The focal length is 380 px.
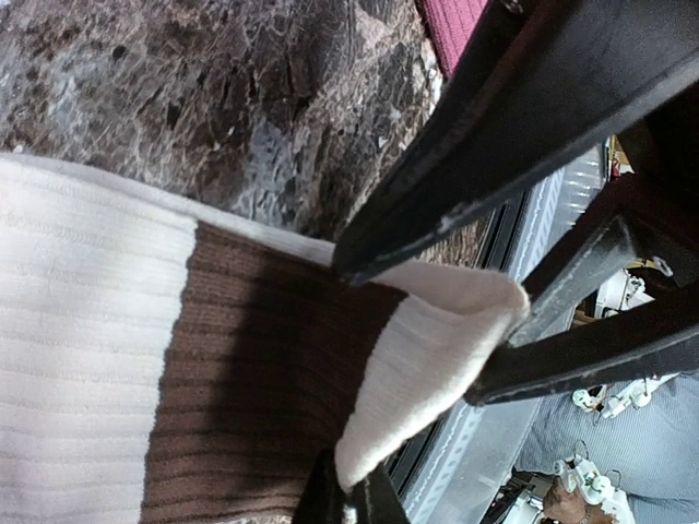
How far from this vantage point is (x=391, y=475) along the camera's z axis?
0.181m

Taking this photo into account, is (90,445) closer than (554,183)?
Yes

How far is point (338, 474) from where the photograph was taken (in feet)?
0.238

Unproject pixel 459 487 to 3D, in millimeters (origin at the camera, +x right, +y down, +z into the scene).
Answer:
(107, 202, 286)

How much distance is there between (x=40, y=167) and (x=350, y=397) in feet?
0.262

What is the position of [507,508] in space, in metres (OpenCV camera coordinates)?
(0.342, 0.500, 0.603)

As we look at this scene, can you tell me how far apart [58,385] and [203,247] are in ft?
0.138

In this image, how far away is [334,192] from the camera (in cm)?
10.4

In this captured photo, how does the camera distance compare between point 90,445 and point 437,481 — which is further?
point 437,481

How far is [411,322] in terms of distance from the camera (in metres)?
0.079

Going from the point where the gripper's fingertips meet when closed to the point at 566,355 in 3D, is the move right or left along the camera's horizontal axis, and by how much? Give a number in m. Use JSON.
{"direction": "right", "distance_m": 0.039}

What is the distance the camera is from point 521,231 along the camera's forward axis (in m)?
0.236

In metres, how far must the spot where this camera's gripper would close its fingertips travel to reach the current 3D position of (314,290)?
0.046

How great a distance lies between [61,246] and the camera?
5.3 cm

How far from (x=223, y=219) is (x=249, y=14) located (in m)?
0.048

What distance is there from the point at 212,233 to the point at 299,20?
58 mm

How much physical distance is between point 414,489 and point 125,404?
20.2 cm

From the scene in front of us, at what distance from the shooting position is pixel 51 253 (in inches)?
2.03

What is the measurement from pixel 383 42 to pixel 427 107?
33 millimetres

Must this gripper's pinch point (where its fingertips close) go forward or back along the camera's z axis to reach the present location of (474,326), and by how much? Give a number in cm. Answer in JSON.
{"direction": "back", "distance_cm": 2.1}

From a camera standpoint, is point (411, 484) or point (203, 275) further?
point (411, 484)

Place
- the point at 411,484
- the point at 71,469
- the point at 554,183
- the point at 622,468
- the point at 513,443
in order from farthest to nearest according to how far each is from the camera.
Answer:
the point at 622,468 > the point at 513,443 > the point at 554,183 > the point at 411,484 > the point at 71,469

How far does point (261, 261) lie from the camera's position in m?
0.087

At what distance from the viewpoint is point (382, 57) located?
0.105 m

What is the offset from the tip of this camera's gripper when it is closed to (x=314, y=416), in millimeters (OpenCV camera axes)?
(-9, -11, 3)

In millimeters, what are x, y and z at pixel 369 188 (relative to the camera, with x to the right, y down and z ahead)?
(9, -23, 114)

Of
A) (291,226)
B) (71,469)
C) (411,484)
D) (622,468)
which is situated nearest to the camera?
(71,469)
